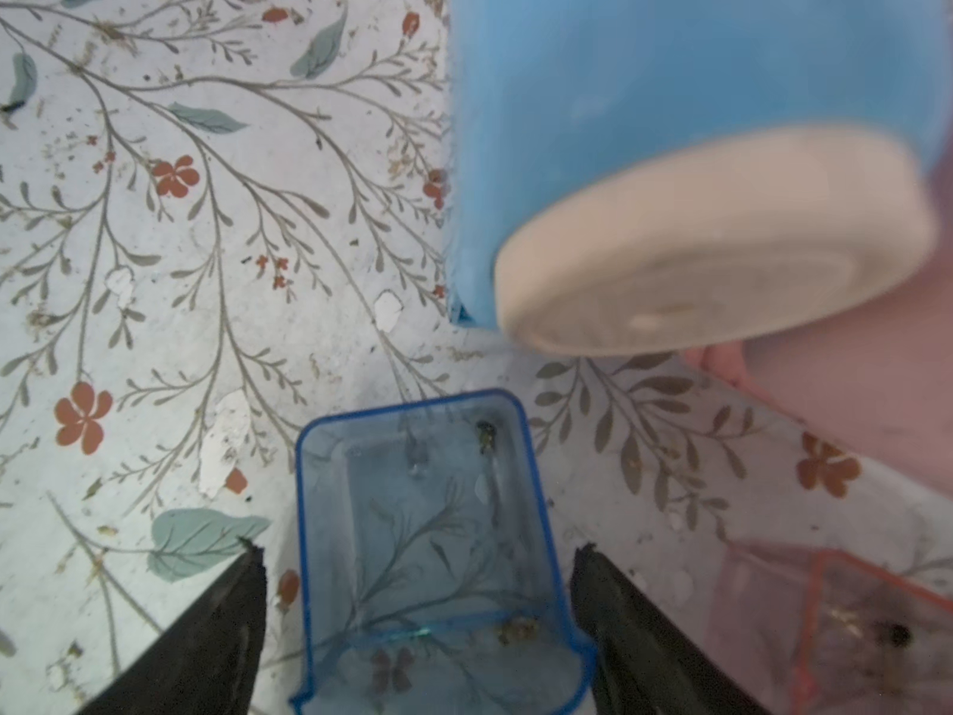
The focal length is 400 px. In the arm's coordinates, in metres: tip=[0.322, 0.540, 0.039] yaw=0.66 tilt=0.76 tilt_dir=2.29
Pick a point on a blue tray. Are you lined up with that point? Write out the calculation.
Blue tray: pixel (412, 482)
Where the gripper would land if it went straight down: (425, 570)
Error right in the image ≈ -0.004 m
Error up in the image ≈ 0.021 m
Image right, in the arm's axes = (cos(yaw), sin(yaw)) = (cos(0.66), sin(0.66)) = (0.790, 0.613)
Image up, in the arm's axes = (-sin(yaw), cos(yaw)) = (-0.613, 0.790)
Move = error right · image right + error up · image up = -0.004 · (0.790, 0.613) + 0.021 · (-0.613, 0.790) = (-0.016, 0.014) m
New position = tip + move = (0.322, 0.540) + (-0.016, 0.014) = (0.306, 0.554) m
Length of the move = √((-0.016)² + 0.014²) = 0.021 m
Lined up (within 0.02 m)? 0.021 ≥ 0.02, so no
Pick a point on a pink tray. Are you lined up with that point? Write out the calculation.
Pink tray: pixel (876, 613)
Where the gripper would land if it went straight down: (425, 570)
Error right in the image ≈ 0.111 m
Error up in the image ≈ -0.008 m
Image right, in the arm's axes = (cos(yaw), sin(yaw)) = (cos(0.66), sin(0.66)) = (0.790, 0.613)
Image up, in the arm's axes = (-sin(yaw), cos(yaw)) = (-0.613, 0.790)
Move = error right · image right + error up · image up = 0.111 · (0.790, 0.613) + (-0.008) · (-0.613, 0.790) = (0.093, 0.062) m
New position = tip + move = (0.322, 0.540) + (0.093, 0.062) = (0.415, 0.602) m
Length of the move = √(0.093² + 0.062²) = 0.112 m
Lined up (within 0.02 m)? 0.112 ≥ 0.02, so no
